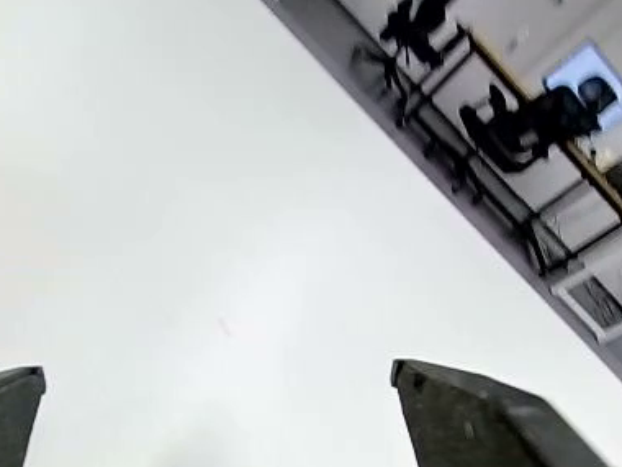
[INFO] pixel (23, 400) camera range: 8 centimeters.
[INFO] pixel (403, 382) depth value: 10 centimeters.
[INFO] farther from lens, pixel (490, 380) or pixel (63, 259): Pixel (63, 259).
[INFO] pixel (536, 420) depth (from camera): 7 centimeters.
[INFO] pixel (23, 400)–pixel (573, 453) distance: 9 centimeters.
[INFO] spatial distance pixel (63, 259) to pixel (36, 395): 7 centimeters.
